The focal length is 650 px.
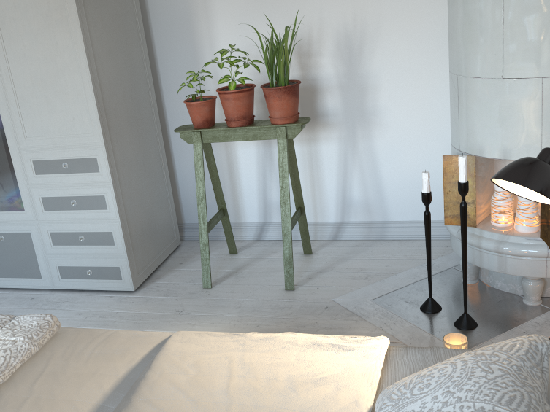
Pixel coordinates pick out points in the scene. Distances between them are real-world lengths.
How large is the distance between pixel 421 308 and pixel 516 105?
919 millimetres

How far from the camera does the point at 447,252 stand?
331 centimetres

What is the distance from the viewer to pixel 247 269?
3.38 meters

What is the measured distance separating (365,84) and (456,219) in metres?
0.93

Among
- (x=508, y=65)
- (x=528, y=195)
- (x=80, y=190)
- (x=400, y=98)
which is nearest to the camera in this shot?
(x=528, y=195)

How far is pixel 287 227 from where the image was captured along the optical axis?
3.06m

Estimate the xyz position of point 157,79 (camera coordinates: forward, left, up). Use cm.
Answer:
(362, 66, 71)

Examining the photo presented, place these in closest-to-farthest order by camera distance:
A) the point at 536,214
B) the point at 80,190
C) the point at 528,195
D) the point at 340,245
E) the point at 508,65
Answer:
the point at 528,195, the point at 508,65, the point at 536,214, the point at 80,190, the point at 340,245

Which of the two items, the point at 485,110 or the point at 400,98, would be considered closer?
the point at 485,110

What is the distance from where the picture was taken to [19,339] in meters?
1.68

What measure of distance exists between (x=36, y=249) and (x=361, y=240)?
1733mm

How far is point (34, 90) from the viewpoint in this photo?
3.00 m

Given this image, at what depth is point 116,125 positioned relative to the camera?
3.12 meters

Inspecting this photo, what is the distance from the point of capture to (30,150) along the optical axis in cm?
311

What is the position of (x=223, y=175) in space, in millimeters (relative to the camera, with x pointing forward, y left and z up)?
(3724, 299, 177)

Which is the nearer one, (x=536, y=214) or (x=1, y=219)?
(x=536, y=214)

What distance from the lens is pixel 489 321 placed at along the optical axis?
264cm

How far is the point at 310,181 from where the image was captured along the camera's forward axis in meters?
3.60

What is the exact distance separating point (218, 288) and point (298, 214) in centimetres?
55

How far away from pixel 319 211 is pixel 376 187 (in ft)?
1.16

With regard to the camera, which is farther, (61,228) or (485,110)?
(61,228)

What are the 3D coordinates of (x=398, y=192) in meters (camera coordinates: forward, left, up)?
(3.49, -0.66, 0.07)

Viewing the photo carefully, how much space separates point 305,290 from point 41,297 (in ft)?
4.54
